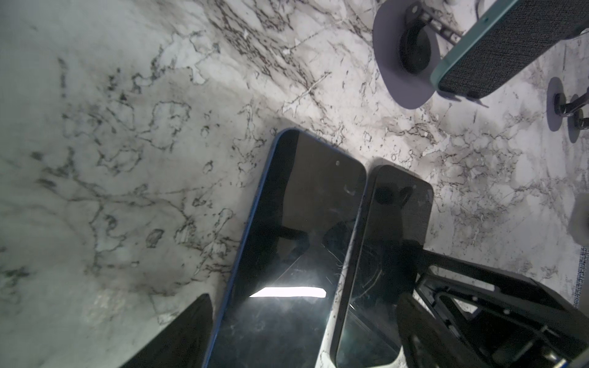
How far is the spot at column 148, row 253 from me, looking through this camera?
A. 10 cm
B. 6 cm
C. 4 cm
A.
Range to the spot at column 98, row 91?
A. 9 cm
B. 18 cm
C. 37 cm
A.
How far back from the lens is the spot at column 514, row 265?
A. 30 cm
B. 20 cm
A.
The spot at column 93, row 100 vs the spot at column 258, row 325: is the first one nearer the camera?
A. No
B. Yes
B.
